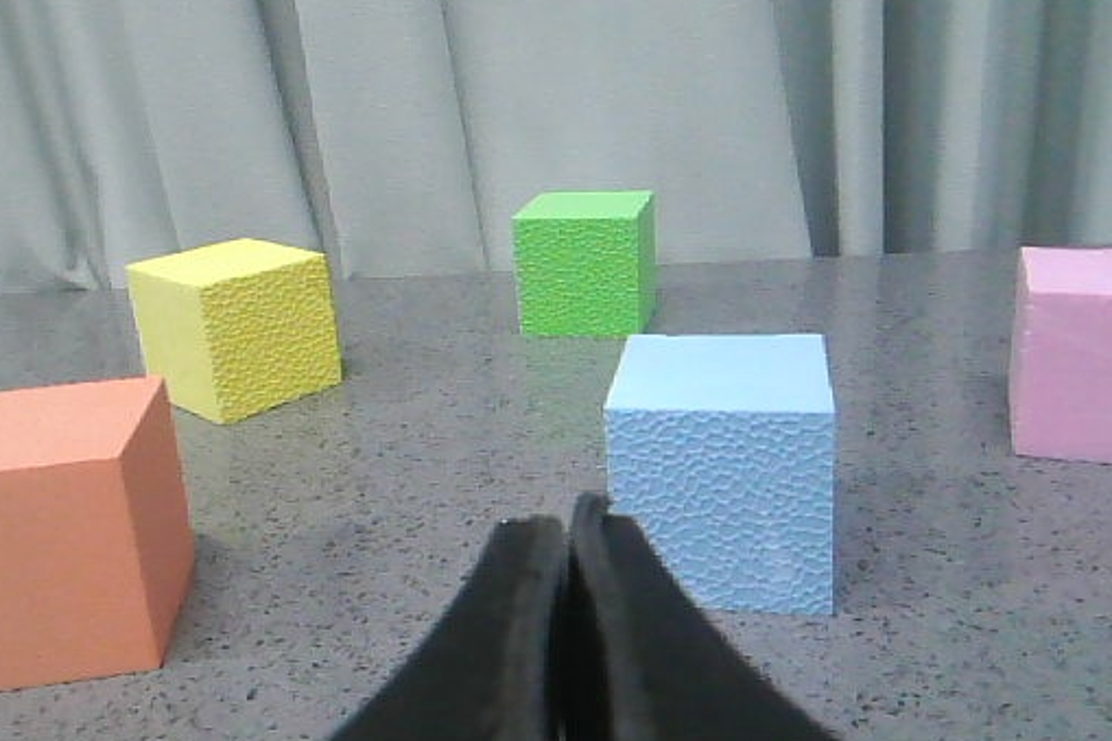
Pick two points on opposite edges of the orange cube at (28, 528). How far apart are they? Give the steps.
Real span ≈ 8.2 cm
Edge pixels: (9, 392), (50, 682)
Span in the image = √((50 − 9)² + (682 − 392)²) = 293 px
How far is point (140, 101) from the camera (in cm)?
64.0
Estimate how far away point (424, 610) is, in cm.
30.5
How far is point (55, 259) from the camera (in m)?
0.665
